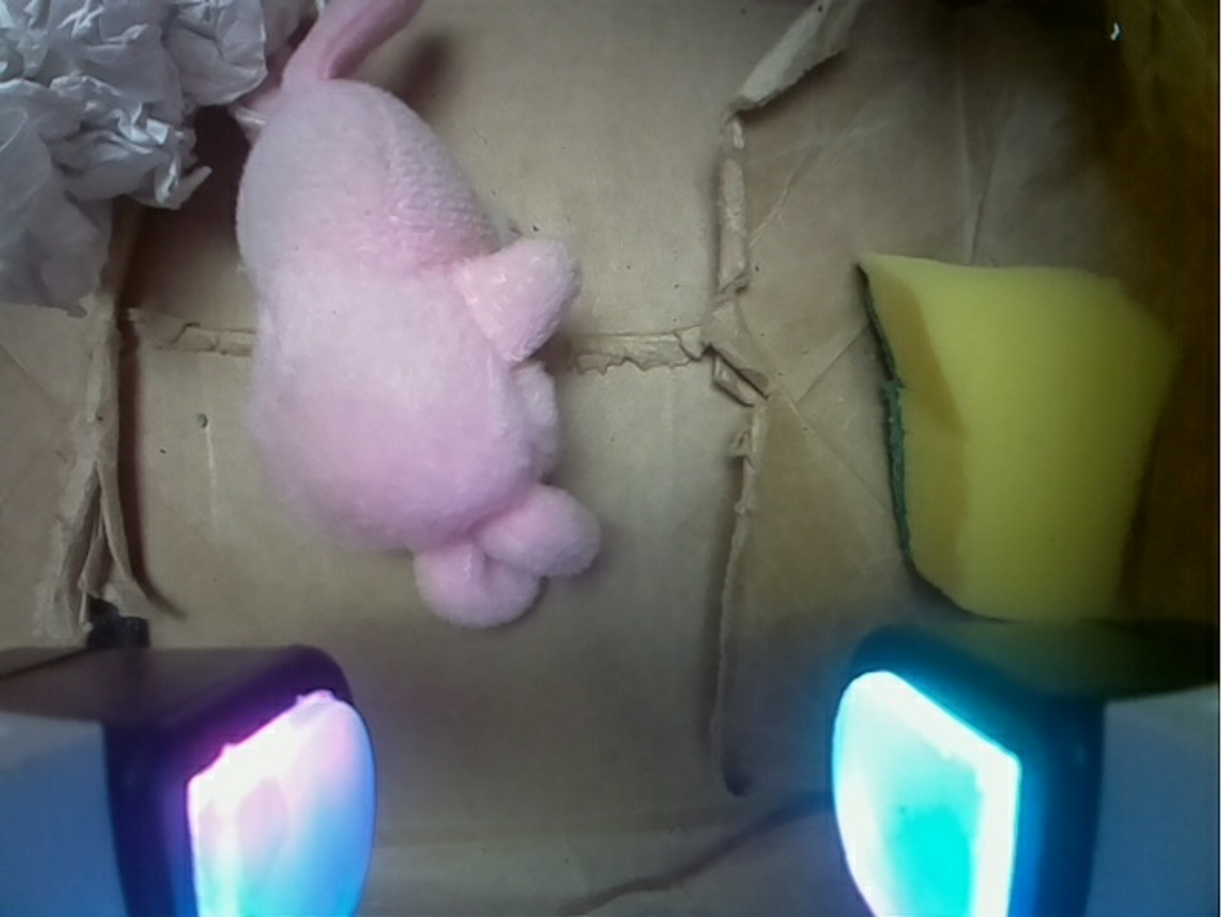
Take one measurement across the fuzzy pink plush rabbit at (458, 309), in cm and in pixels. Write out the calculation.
Real size ≈ 4.0 cm
Edges: (258, 326), (570, 300)
Size in the image = sqrt((570 - 258)^2 + (326 - 300)^2) = 313 px
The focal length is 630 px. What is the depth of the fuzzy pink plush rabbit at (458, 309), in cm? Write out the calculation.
Distance = focal length * real size / size in the image = 630 * 4.0 / 313 = 8.1 cm
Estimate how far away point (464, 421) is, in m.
0.077
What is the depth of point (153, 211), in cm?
10.5
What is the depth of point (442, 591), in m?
0.095
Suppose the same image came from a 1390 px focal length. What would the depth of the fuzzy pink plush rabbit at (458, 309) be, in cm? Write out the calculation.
Distance = focal length * real size / size in the image = 1390 * 4.0 / 313 = 17.8 cm
